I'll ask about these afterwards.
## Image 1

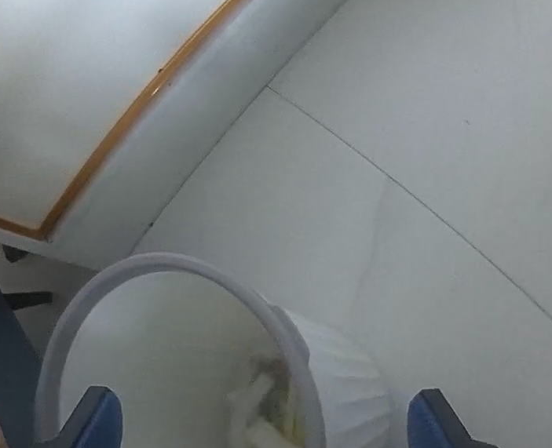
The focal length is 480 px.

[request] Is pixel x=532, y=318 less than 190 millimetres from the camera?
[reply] No
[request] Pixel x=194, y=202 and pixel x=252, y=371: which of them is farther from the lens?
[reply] Pixel x=194, y=202
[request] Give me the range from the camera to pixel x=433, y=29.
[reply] 483 millimetres
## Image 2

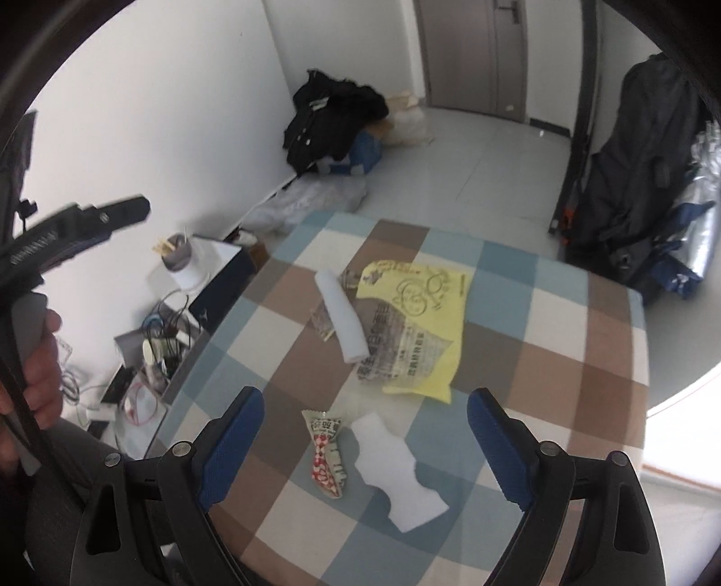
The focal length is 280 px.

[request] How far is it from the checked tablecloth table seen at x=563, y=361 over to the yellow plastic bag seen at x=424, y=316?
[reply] 135 millimetres
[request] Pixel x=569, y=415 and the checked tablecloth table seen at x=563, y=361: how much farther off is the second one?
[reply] 26 millimetres
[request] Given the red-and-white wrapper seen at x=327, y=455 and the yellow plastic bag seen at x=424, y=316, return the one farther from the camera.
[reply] The yellow plastic bag
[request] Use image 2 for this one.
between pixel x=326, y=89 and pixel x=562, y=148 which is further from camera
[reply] Pixel x=562, y=148
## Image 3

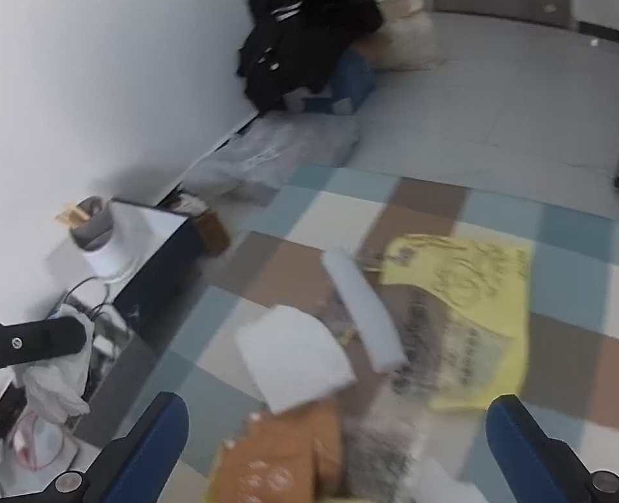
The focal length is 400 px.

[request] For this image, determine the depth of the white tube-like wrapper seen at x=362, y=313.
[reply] 256 millimetres
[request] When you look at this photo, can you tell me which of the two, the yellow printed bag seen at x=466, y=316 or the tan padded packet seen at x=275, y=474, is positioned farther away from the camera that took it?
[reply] The yellow printed bag
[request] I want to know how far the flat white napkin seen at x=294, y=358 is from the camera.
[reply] 241 millimetres
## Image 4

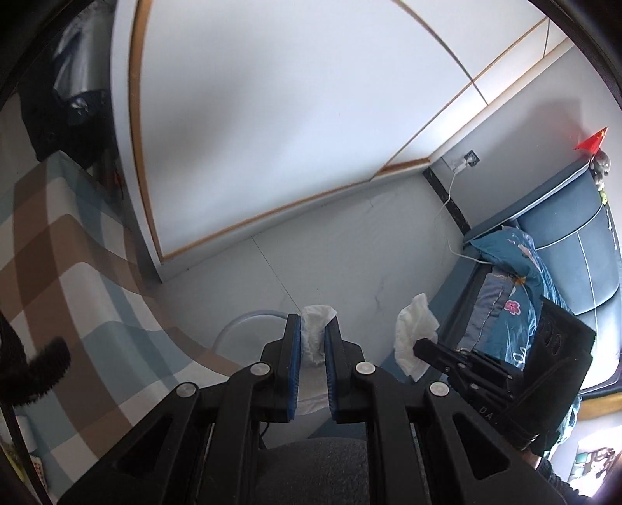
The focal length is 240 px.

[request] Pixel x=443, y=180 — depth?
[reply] 1319 millimetres
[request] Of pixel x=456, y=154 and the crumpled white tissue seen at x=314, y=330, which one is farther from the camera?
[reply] Pixel x=456, y=154
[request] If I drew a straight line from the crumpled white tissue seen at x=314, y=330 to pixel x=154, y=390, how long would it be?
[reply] 144 millimetres
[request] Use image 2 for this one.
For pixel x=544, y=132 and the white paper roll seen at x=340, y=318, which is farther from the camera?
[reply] Pixel x=544, y=132
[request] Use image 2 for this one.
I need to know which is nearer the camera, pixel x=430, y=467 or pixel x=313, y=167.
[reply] Pixel x=430, y=467
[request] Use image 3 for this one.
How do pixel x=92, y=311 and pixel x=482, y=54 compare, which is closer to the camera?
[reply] Pixel x=92, y=311
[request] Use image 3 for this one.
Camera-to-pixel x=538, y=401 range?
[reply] 195 millimetres
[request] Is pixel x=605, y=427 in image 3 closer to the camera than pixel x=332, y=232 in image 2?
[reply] Yes
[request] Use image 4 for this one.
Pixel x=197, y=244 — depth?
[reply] 486 millimetres
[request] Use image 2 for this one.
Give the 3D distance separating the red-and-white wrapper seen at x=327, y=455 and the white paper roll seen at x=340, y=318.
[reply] 118 millimetres
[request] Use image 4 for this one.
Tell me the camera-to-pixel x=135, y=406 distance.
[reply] 124 millimetres
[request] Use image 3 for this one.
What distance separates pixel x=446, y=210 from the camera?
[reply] 312 millimetres
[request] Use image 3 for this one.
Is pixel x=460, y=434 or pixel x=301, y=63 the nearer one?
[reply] Pixel x=460, y=434
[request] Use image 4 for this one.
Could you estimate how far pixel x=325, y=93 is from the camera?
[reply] 280 millimetres
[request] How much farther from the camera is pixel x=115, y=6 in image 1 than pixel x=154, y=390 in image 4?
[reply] 233 millimetres
